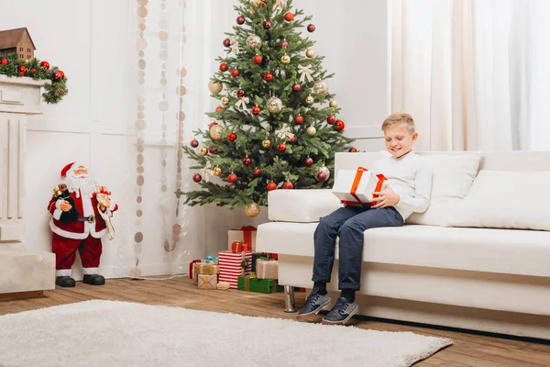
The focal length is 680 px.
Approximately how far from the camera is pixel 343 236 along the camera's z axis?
2875 millimetres

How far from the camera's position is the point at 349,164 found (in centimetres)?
362

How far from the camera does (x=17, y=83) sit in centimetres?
373

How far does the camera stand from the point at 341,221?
299 cm

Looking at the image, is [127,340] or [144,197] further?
[144,197]

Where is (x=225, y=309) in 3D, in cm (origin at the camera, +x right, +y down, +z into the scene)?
(-24, 61, 331)

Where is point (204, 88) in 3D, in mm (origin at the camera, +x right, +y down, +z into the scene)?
(-494, -668, 4824)

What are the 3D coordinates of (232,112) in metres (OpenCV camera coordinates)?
(-0.27, -0.45, 4.33)

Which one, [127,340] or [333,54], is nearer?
[127,340]

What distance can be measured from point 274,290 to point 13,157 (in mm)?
1633

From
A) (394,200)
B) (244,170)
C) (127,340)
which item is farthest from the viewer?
(244,170)

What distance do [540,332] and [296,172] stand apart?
6.50 feet

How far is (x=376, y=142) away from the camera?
4605mm

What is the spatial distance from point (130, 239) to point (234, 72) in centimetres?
130

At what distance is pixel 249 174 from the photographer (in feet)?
14.0

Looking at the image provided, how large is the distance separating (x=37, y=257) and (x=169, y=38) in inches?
70.2

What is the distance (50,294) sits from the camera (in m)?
3.78

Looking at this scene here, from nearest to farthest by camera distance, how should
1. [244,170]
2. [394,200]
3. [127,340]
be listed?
1. [127,340]
2. [394,200]
3. [244,170]

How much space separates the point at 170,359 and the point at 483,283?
1.22m

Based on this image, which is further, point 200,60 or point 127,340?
point 200,60

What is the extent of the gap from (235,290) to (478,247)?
181cm

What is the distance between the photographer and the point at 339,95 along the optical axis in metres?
4.87

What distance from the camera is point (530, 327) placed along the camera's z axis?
2.60 metres
